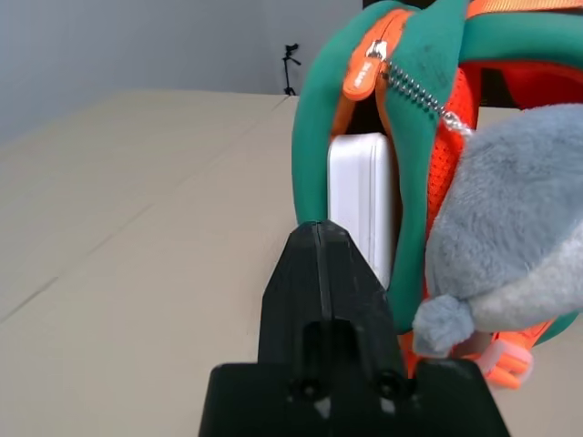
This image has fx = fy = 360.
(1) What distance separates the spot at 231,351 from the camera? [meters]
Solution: about 0.310 m
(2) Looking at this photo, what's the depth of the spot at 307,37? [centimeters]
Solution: about 224.7 cm
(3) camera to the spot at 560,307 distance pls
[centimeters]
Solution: about 12.5 cm
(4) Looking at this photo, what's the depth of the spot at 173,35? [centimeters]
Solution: about 162.6 cm
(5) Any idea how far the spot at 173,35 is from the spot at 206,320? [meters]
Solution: about 1.655 m
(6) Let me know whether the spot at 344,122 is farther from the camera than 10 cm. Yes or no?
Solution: yes
